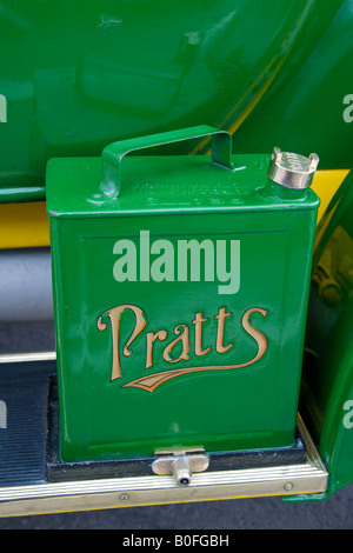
The real-world width of the filler cap is close to 43 mm.
The real-world width of the green fuel can at 180,295 is close to 250 mm.
The actual length of the can carrying handle is close to 126 mm.
From the viewpoint of this photo, the green fuel can at 180,295 is 892 mm away.
From the lens, the filler cap is about 859 mm away.
The range from the camera to the can carrying handle is 896 mm.
